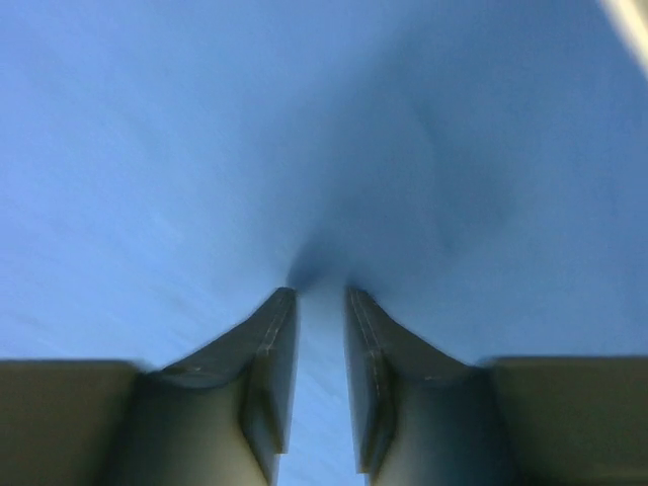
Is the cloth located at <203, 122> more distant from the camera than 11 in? No
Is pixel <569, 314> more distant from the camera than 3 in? Yes
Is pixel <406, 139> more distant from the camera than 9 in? No
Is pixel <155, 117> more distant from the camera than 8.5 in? No
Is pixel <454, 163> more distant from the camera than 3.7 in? Yes
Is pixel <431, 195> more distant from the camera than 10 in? No
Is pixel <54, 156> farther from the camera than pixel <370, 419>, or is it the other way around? Pixel <54, 156>
